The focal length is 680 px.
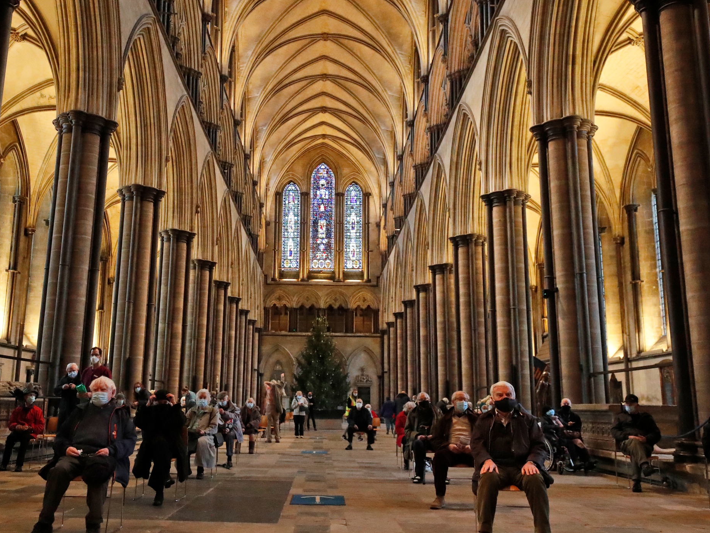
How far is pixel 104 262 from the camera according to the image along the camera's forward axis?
3184 cm

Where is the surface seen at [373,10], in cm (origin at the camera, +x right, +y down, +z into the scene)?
(76, -1096, 2915)

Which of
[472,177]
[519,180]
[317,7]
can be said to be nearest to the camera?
[519,180]

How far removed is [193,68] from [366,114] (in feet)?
58.9

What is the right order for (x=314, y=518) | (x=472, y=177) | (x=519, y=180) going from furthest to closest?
(x=472, y=177) → (x=519, y=180) → (x=314, y=518)

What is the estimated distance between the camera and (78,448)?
448 centimetres

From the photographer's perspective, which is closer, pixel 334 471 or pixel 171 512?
pixel 171 512

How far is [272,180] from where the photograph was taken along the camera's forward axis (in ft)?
135

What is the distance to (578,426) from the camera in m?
9.72

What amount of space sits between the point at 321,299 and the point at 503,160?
2543 centimetres

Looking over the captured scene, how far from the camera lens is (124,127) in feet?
49.4

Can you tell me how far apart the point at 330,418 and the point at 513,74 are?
79.5 ft

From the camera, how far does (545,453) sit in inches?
178

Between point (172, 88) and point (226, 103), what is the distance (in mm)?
10036

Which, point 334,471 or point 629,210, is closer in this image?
point 334,471

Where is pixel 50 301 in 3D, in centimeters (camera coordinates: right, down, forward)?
(-511, 58, 1110)

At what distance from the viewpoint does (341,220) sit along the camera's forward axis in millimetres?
41600

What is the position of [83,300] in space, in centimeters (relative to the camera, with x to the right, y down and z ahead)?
(-465, 58, 1136)

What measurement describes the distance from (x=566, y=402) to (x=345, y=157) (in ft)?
109

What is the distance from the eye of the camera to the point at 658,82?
879 cm

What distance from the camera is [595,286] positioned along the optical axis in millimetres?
11665

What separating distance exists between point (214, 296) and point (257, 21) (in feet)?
39.6

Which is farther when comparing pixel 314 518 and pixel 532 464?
pixel 314 518
